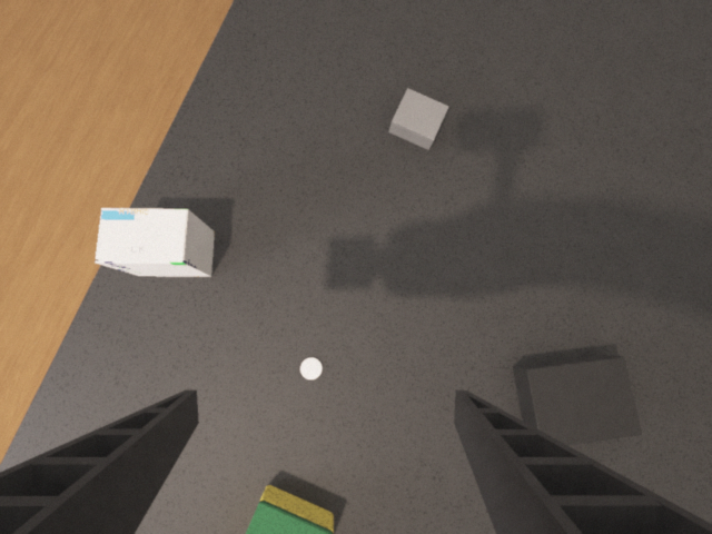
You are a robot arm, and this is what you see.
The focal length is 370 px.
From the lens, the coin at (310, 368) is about 13 inches away.
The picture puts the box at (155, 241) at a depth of 11 inches.
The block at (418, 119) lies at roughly 14 inches from the camera.
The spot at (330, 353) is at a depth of 13 inches.
